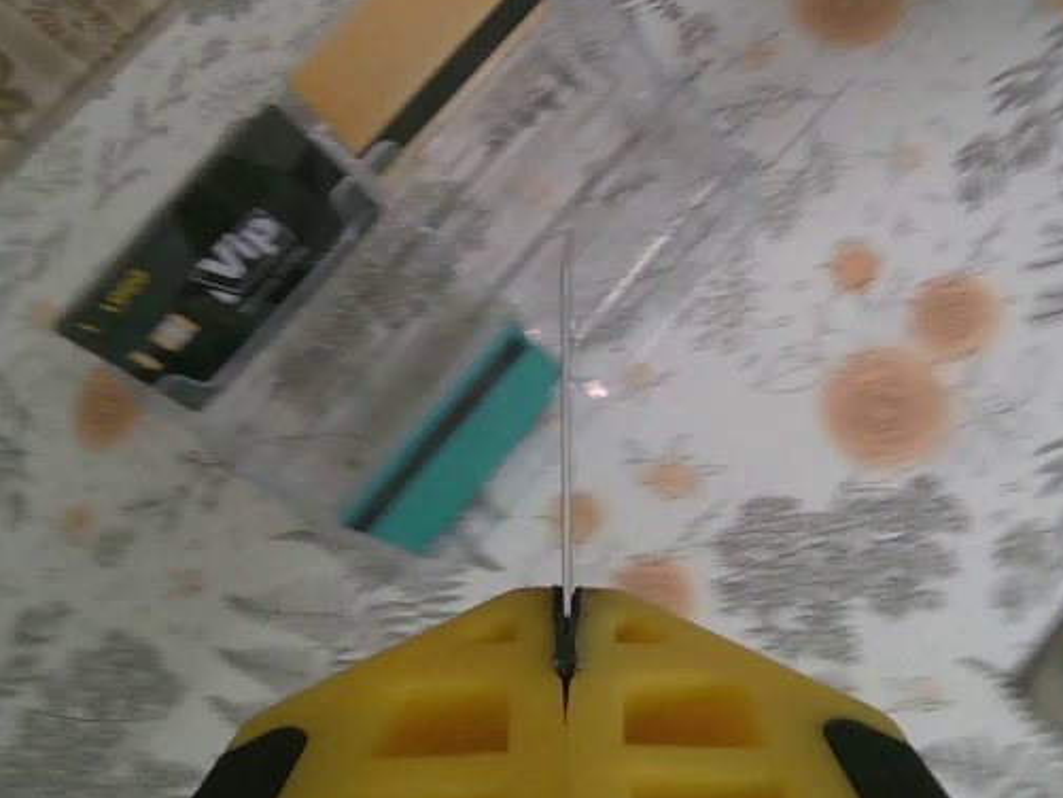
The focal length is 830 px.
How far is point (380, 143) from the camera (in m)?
0.275
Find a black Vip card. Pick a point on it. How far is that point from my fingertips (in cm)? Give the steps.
Where the fingertips would meet: pixel (564, 632), depth ≈ 9.4 cm
Black Vip card: pixel (270, 213), depth ≈ 26.2 cm
Forward = object depth - fingertip depth = 26.2 - 9.4 = 16.8 cm
Right of the fingertips ≈ -9.0 cm
Down from the fingertips ≈ -7.2 cm
Total distance = sqrt(forward^2 + right^2 + down^2) = sqrt(16.8^2 + (-9.0)^2 + (-7.2)^2) = 20.4 cm
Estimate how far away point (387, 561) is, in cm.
31.7
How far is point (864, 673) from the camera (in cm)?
26.5
